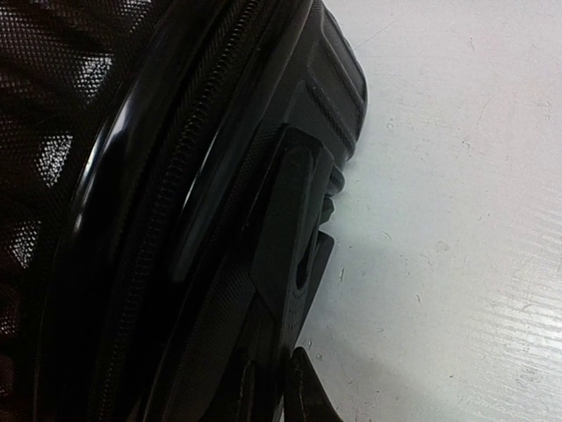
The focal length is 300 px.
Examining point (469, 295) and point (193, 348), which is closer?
point (193, 348)

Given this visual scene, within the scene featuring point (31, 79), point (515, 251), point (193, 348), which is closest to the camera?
point (31, 79)

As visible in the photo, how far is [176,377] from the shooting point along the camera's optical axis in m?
0.083

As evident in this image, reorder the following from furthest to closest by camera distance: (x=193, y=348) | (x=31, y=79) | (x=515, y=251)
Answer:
1. (x=515, y=251)
2. (x=193, y=348)
3. (x=31, y=79)

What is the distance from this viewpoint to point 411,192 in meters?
0.149

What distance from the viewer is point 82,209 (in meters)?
0.061

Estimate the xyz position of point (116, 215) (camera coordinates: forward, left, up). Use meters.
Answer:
(0.066, 0.038, -0.002)

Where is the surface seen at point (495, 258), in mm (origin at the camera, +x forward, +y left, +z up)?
(113, -105, -25)

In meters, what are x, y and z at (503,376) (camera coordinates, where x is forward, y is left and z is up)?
(0.093, -0.104, -0.077)

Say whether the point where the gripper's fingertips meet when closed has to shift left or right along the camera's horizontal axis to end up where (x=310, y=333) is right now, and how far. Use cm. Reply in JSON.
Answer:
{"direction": "right", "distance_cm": 2.1}

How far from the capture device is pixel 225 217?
0.085 m

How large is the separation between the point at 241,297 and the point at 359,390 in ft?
0.290

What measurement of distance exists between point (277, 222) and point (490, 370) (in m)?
0.121

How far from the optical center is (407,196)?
150mm

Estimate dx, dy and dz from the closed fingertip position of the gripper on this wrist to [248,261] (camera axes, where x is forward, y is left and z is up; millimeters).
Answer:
(5, 7, 35)

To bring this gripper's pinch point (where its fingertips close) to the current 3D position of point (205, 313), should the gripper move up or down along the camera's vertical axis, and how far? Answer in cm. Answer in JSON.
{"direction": "up", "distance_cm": 1.9}

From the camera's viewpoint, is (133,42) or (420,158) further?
(420,158)

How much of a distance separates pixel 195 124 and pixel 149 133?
12mm

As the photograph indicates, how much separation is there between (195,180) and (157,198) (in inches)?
0.42

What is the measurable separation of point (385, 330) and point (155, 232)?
0.119 meters

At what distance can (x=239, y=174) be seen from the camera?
8.5 cm

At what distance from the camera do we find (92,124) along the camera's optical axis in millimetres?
62

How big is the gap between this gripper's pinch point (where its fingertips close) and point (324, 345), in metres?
0.066

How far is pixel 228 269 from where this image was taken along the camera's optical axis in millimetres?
92

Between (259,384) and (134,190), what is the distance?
5.9 cm

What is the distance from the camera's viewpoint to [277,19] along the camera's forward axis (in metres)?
0.082
